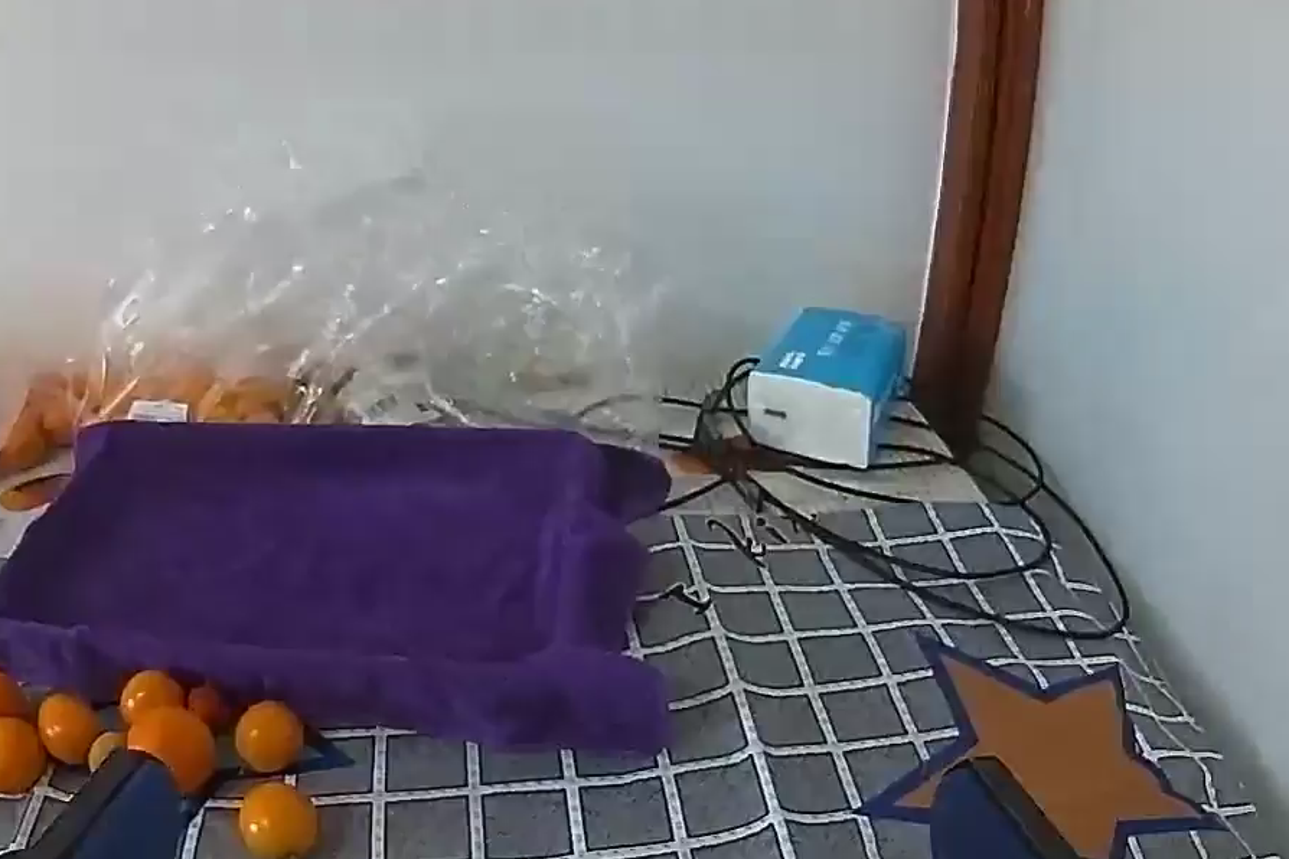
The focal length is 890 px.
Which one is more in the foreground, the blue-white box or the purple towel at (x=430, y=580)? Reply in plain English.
Checking the blue-white box against the purple towel at (x=430, y=580), the one with less depth is the purple towel.

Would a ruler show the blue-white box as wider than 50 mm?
yes

